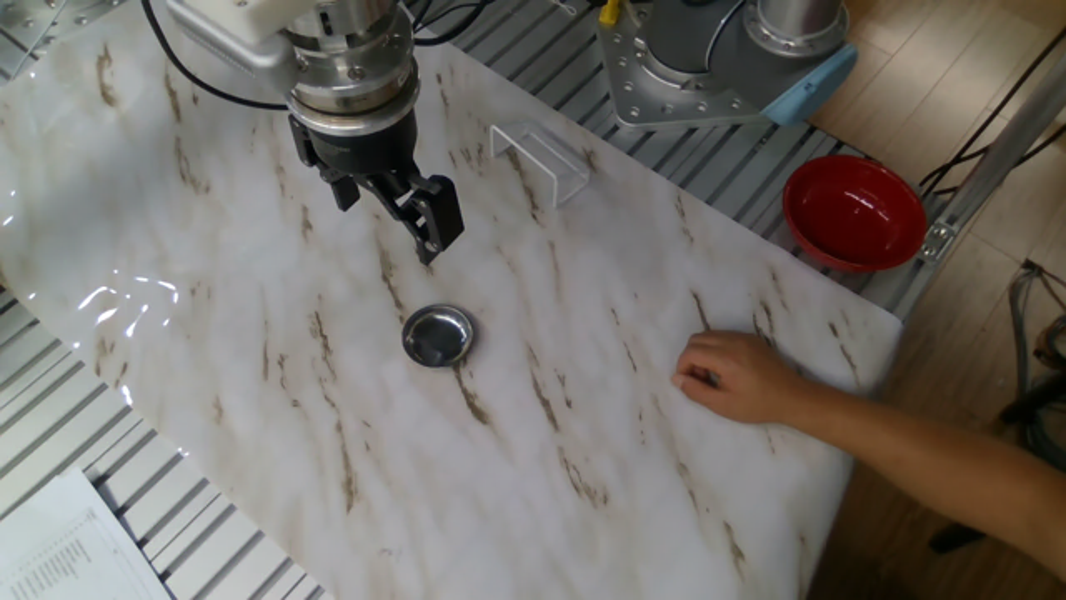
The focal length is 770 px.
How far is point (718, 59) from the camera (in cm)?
91.5
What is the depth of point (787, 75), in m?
0.856
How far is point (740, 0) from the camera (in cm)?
89.1
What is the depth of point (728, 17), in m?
0.893
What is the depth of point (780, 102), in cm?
87.5
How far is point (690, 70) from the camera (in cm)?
98.8
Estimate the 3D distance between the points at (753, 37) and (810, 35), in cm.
6.1
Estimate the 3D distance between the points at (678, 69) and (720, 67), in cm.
8.1
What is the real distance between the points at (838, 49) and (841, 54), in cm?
0.8
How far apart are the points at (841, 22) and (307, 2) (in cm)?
61.5
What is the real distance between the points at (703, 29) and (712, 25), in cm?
1.1
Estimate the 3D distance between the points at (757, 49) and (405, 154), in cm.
49.0
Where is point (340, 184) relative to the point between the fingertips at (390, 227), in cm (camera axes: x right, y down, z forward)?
-3.8, -3.4, -1.6
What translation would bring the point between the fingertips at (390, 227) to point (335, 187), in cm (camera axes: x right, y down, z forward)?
-4.2, -3.1, -1.9
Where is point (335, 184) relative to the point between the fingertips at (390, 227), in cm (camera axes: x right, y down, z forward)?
-4.1, -3.3, -2.1
